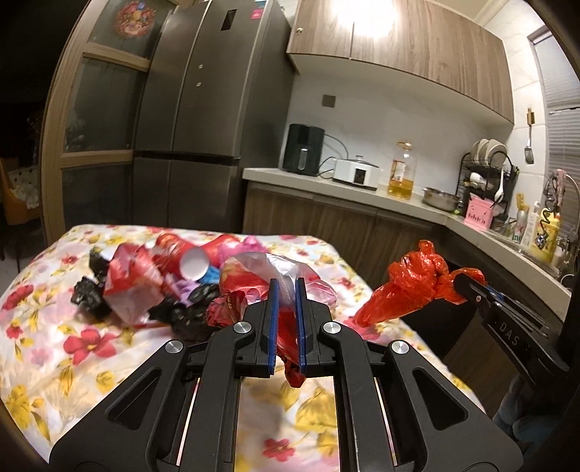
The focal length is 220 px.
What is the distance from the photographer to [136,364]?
0.521 feet

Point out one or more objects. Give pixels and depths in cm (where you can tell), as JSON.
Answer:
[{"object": "flowered table", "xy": [54, 356]}, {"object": "red paper cup", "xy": [189, 257], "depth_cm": 29.7}]

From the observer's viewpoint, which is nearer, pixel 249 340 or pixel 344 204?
pixel 249 340

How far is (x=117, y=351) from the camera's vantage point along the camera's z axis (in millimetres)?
159

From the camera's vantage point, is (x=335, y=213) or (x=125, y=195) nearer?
(x=335, y=213)

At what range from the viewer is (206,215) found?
38.84 inches

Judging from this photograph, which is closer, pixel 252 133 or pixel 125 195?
pixel 252 133

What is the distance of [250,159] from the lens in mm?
1054

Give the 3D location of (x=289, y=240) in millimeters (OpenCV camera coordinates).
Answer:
(5, 28, 660)

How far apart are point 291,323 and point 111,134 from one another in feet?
4.73

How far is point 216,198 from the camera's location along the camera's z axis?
95.1 cm

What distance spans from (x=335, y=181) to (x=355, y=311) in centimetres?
96.9

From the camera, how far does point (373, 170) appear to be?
44.10 inches

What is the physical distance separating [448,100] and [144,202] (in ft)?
6.59

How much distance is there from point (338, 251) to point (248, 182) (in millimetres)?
539

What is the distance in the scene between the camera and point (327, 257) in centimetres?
57.4

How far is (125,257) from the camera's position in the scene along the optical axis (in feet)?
0.69

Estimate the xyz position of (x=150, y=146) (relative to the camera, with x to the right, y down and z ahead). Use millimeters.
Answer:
(-745, -464, 974)
